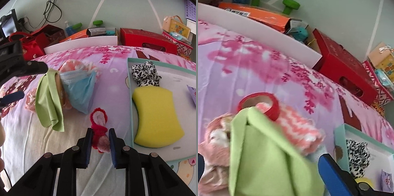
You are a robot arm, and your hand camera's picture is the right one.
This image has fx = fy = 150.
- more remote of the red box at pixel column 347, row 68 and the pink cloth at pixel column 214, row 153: the red box
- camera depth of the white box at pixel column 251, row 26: 347 millimeters
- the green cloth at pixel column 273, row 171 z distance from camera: 127 millimeters
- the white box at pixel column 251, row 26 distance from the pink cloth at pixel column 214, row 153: 334 millimeters
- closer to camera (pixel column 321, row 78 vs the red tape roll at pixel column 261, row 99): the red tape roll at pixel column 261, row 99
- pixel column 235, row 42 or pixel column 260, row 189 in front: pixel column 260, row 189
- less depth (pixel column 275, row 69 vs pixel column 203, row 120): pixel column 203, row 120
